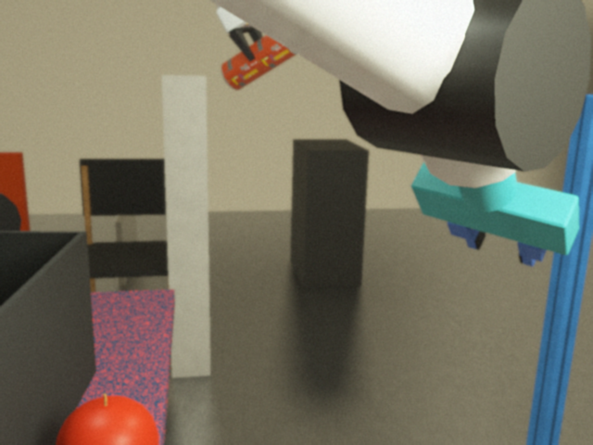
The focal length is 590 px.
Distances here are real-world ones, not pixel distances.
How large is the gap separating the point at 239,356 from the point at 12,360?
226.1cm

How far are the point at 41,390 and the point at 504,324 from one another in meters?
2.882

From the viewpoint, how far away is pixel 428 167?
43.7cm

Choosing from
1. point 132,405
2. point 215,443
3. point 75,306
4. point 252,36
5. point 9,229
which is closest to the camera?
point 132,405

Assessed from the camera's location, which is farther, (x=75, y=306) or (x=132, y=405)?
(x=75, y=306)

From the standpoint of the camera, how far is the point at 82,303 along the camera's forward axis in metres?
0.630

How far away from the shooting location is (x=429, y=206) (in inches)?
21.44

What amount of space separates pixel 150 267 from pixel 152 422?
1.973m

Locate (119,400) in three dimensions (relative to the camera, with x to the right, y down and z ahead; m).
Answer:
(-0.150, 0.150, 0.497)

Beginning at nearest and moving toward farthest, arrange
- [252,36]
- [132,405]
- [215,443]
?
[132,405], [252,36], [215,443]

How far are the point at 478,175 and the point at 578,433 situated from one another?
6.961 feet

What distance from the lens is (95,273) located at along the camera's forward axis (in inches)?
92.45

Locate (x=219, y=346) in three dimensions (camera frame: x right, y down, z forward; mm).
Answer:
(-361, 577, 2747)

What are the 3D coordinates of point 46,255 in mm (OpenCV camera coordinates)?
(-273, 36, 643)

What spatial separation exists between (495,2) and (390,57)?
67 mm

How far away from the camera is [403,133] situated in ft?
1.254

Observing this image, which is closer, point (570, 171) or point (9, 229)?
point (9, 229)

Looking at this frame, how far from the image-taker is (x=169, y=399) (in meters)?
2.307

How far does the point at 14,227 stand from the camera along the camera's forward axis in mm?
740

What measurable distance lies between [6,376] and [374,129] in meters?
0.327

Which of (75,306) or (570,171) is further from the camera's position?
(570,171)

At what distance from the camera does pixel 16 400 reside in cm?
46.0

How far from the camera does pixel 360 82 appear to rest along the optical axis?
33.8cm
